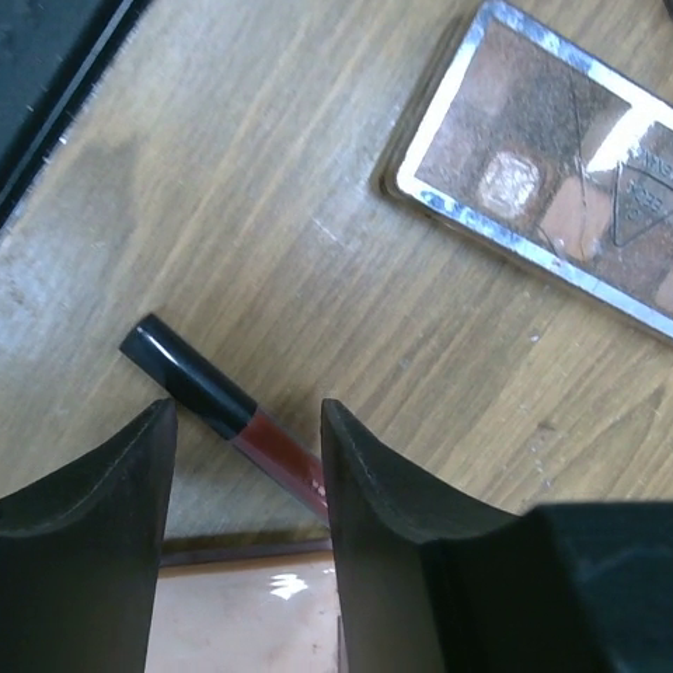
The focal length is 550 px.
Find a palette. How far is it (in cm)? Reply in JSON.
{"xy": [532, 146], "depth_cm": 14.2}
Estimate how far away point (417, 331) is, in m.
0.158
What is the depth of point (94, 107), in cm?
13.8
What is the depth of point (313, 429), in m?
0.161
